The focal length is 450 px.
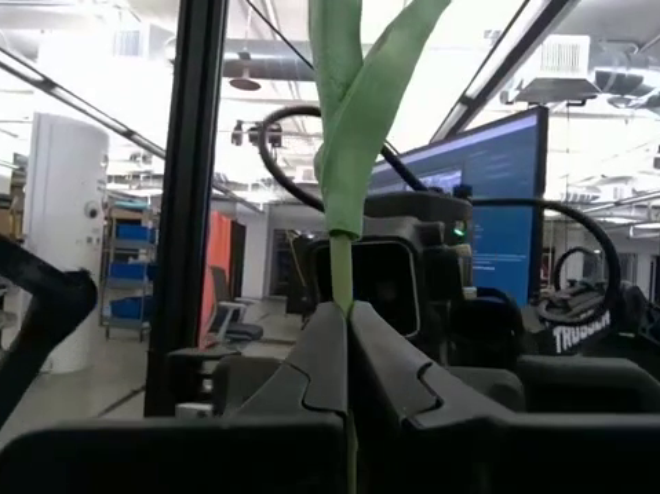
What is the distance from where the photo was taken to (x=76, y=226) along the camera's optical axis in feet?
11.90

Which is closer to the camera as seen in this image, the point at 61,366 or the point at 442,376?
the point at 442,376

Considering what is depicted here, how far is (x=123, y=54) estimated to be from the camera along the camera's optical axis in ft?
10.91

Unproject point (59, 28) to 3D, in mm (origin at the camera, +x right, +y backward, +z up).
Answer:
(-2074, -3271, 1682)

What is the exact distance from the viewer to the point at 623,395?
149 mm

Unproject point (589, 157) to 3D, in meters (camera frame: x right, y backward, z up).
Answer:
(2.565, -4.571, 0.888)

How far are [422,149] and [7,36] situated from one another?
3.79 metres

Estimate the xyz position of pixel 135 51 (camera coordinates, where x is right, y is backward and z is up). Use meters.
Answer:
(-1.498, -3.328, 1.505)

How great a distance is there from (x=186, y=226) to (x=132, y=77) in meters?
3.68

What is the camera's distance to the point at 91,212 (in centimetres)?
373.3

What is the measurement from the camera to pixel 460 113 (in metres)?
3.02

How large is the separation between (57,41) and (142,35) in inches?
25.95

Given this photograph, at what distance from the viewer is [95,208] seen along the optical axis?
376.9cm

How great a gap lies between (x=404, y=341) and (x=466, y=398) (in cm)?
2.1

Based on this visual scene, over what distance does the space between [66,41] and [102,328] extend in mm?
2900

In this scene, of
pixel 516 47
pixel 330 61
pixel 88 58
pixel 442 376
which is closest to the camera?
pixel 442 376

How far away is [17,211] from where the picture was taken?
355.4cm

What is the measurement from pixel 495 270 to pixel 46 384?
12.946 ft

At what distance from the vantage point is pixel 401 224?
0.19 metres

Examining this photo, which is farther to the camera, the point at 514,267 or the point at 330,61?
the point at 514,267

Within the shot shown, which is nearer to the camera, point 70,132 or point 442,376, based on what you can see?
point 442,376

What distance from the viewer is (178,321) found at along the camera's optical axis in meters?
0.38

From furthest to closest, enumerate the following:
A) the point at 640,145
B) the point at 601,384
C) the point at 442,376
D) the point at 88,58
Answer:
the point at 640,145, the point at 88,58, the point at 601,384, the point at 442,376
